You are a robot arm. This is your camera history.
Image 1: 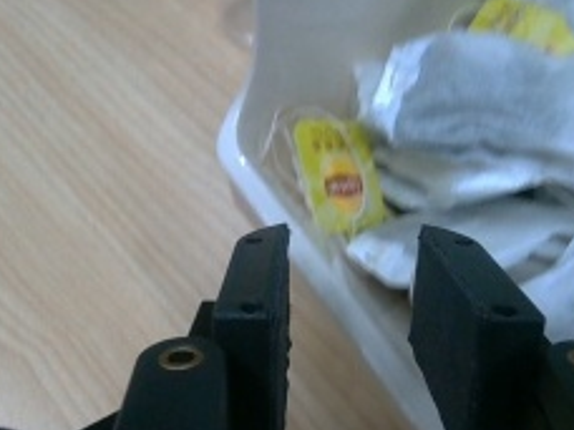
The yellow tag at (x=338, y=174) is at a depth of 14.8 centimeters.
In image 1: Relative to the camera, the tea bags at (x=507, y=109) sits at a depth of 13.4 centimeters.
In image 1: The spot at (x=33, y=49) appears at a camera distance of 24.8 centimeters.
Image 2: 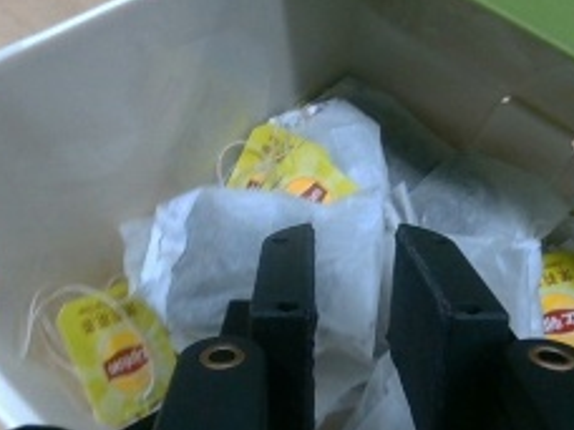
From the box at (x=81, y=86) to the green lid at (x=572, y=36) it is 9.3 centimeters.
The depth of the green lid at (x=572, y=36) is 10.0 centimeters.
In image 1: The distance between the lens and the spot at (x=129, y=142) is 21.6 centimeters.
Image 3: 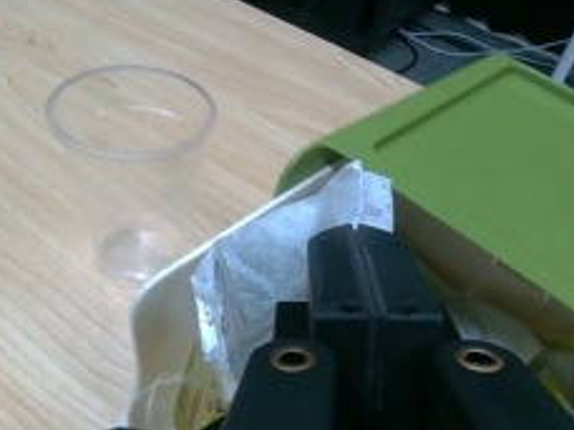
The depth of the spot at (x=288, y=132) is 40.8 centimeters.
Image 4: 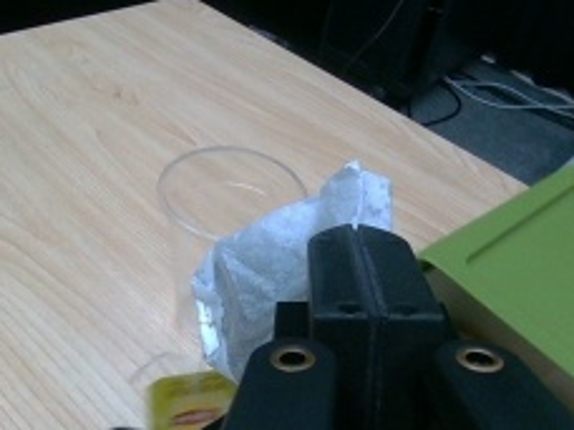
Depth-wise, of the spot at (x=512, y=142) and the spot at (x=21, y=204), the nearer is the spot at (x=21, y=204).
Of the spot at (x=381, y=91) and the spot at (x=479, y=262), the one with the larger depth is the spot at (x=381, y=91).
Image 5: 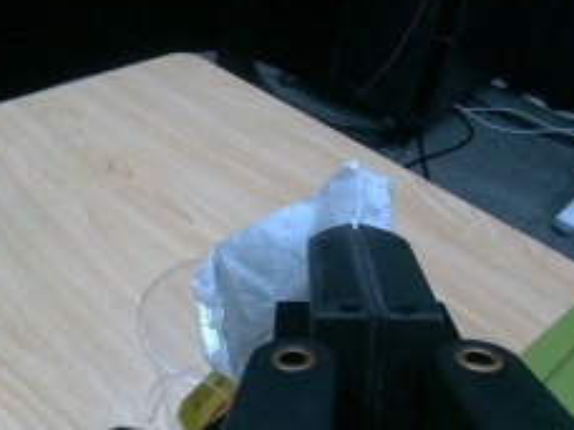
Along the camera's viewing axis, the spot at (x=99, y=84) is 56.0 centimeters out.
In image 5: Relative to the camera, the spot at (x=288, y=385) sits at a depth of 6.6 centimeters.
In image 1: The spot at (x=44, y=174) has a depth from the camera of 20.6 centimeters.
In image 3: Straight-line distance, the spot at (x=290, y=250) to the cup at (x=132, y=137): 16.8 centimeters.
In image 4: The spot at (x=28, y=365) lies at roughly 27.5 centimeters from the camera.
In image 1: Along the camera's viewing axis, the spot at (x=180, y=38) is 25.5 centimeters out.
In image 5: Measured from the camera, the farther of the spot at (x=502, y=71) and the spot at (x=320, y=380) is the spot at (x=502, y=71).
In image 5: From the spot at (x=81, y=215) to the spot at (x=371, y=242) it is 33.1 centimeters.
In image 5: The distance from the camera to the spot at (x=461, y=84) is 182.2 centimeters.
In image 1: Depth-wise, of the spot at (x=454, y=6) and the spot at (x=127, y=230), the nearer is the spot at (x=454, y=6).
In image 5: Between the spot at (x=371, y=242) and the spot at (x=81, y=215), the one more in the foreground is the spot at (x=371, y=242).
